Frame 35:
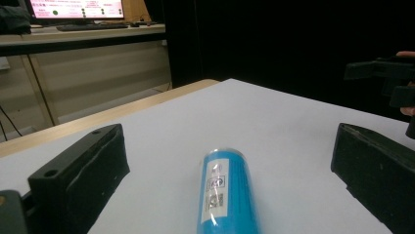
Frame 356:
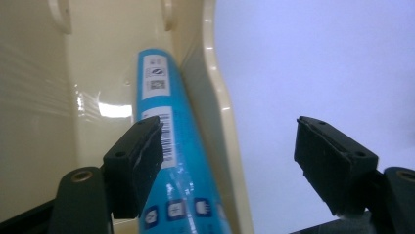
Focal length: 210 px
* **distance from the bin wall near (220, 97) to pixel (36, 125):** 18.4 cm
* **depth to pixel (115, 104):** 28.8 cm
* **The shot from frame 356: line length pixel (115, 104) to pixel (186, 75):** 11.6 cm
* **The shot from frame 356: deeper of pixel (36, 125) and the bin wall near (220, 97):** Pixel (36, 125)
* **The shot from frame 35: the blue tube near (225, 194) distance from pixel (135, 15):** 211.0 cm
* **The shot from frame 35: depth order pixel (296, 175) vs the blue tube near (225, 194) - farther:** Pixel (296, 175)
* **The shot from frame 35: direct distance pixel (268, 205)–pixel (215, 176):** 8.6 cm
